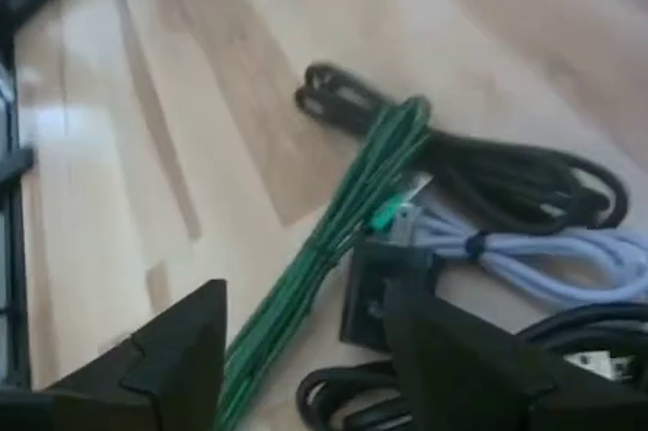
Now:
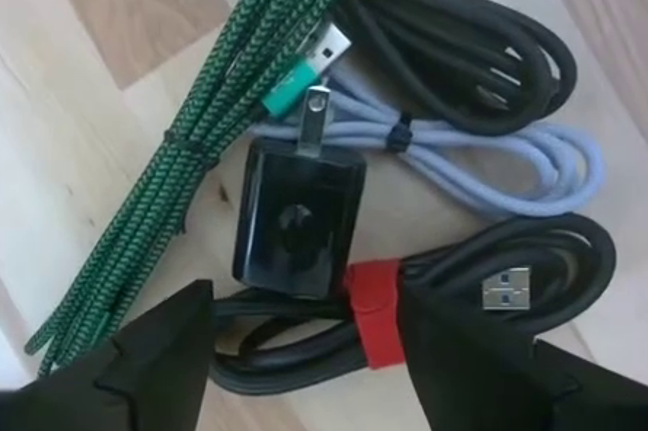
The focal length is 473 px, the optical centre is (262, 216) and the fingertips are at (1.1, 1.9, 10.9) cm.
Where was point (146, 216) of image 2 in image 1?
[284, 298]
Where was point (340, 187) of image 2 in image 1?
[415, 265]
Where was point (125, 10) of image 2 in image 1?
[292, 179]
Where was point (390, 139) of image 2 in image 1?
[468, 247]
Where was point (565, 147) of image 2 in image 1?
[627, 247]
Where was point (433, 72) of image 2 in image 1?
[506, 200]
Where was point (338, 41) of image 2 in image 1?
[423, 179]
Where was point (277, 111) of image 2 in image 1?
[379, 228]
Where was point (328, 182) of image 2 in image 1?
[406, 264]
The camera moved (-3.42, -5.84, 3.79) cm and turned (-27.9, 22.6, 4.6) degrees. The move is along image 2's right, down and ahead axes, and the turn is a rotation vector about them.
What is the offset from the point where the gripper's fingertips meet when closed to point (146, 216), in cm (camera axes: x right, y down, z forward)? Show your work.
Match in image 1: (284, 298)
Lens distortion: small
With the camera's turn undone = (284, 298) rotated by (27.9, -22.6, -4.6) degrees = (81, 62)
Parallax in y = 62 - 216 = -154 px
Pixels from centre = 62 - 216 = -154 px
Depth = (focal length × move down - pixels from centre × move ahead) / parallax = (473 × (-5.84) - (-154) × 3.79) / (-154) = (-2762.32 - (-583.66)) / (-154) = -2178.66 / (-154) = 14.1 cm
Right of the camera = (x - centre x) × depth / focal length = (146 - 262) × 14.1 / 473 = -3.5 cm
Down from the camera = (y - centre y) × depth / focal length = (216 - 216) × 14.1 / 473 = 0.0 cm
From the fingertips = (right, down, depth) - fingertips = (-3.5, 0.0, 14.1) - (1.1, 1.9, 10.9) = (-4.6, -1.9, 3.2) cm
Between the fingers? no
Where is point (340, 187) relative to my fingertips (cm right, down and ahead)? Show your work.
Match in image 1: (415, 265)
Lens distortion: small
With the camera's turn undone = (415, 265) rotated by (27.9, -22.6, -4.6) degrees = (218, 20)
Parallax in y = 20 - 187 = -167 px
Pixels from centre = 20 - 216 = -196 px
Depth = (focal length × move down - pixels from centre × move ahead) / parallax = (473 × (-5.84) - (-196) × 3.79) / (-167) = (-2762.32 - (-742.84)) / (-167) = -2019.48 / (-167) = 12.1 cm
Right of the camera = (x - centre x) × depth / focal length = (340 - 262) × 12.1 / 473 = 2.0 cm
Down from the camera = (y - centre y) × depth / focal length = (187 - 216) × 12.1 / 473 = -0.7 cm
From the fingertips = (right, down, depth) - fingertips = (2.0, -0.7, 12.1) - (1.1, 1.9, 10.9) = (0.9, -2.6, 1.2) cm
Between the fingers? no
